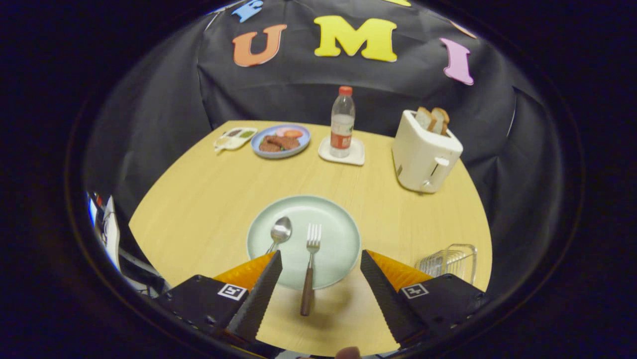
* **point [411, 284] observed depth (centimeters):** 7.0
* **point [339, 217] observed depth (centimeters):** 30.3
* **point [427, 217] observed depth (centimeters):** 31.3
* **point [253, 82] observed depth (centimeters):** 59.9
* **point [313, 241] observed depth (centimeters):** 27.5
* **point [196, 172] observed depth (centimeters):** 40.6
